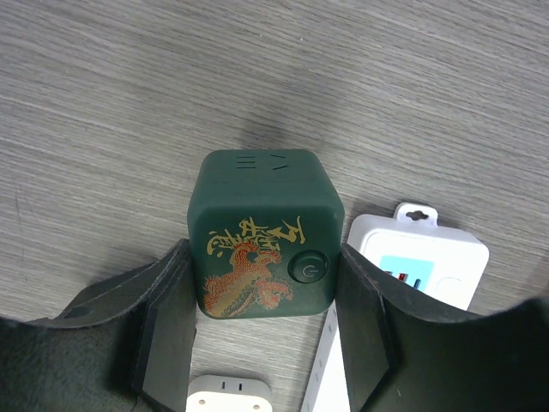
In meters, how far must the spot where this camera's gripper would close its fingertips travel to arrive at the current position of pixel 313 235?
0.034

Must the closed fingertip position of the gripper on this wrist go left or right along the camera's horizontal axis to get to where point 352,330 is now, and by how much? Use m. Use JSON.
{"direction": "right", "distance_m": 0.029}

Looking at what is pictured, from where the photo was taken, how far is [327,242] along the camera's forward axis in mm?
123

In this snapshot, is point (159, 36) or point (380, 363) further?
point (159, 36)

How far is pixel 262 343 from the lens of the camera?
0.247 metres

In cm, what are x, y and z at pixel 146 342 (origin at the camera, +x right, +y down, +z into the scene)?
(-3.1, 3.2, 8.0)

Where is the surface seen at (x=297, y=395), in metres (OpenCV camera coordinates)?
(0.017, 0.148, 0.264)

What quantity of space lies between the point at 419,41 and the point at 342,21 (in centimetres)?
4.4

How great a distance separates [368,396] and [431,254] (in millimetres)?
120

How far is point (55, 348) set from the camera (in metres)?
0.048

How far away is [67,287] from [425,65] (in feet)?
0.873

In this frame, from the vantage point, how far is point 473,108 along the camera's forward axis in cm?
19.8

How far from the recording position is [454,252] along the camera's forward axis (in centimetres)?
19.4

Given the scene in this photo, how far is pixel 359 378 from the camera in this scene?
0.341 ft

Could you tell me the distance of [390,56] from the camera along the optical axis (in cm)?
18.8

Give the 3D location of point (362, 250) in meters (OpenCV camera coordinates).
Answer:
(0.050, 0.024, 0.193)

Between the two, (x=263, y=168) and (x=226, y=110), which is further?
(x=226, y=110)

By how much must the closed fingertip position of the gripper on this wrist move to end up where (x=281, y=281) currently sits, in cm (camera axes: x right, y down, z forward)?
(0.6, 1.0, -2.0)

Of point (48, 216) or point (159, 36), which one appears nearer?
point (159, 36)

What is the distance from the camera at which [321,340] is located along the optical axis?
0.244m

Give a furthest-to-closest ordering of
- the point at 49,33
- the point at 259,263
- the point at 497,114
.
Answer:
the point at 497,114, the point at 49,33, the point at 259,263

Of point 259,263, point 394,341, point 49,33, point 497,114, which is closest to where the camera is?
point 394,341

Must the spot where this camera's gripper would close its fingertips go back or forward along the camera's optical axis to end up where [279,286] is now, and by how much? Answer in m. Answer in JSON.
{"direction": "back", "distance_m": 0.020}

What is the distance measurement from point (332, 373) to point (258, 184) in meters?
0.158

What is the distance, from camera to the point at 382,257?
0.631 feet

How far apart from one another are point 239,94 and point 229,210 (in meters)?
0.101

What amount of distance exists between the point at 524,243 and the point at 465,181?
6.7 centimetres
